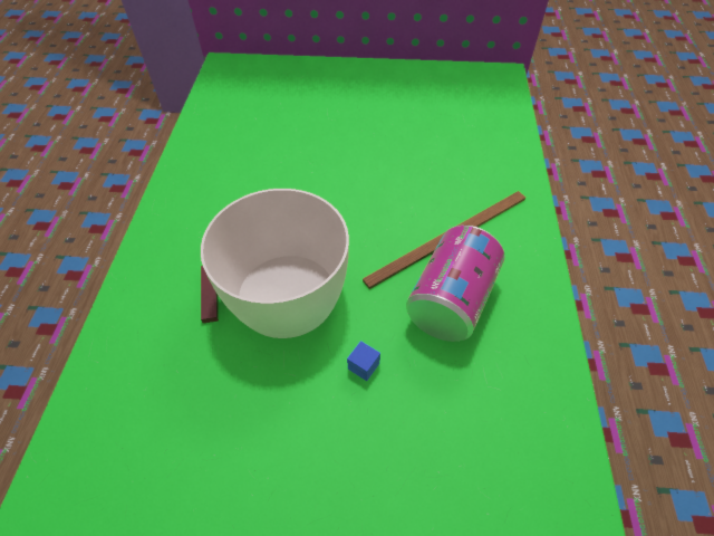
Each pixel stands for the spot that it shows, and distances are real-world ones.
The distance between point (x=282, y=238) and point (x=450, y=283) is 8.3in.
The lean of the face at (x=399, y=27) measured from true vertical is 0 deg.
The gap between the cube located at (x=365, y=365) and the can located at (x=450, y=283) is 2.1in.
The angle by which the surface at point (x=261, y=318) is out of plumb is 6 deg.
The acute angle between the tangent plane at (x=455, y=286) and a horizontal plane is 8 deg.
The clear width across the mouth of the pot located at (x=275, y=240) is 5.6in.
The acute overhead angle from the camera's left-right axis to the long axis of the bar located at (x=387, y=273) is 34 deg.
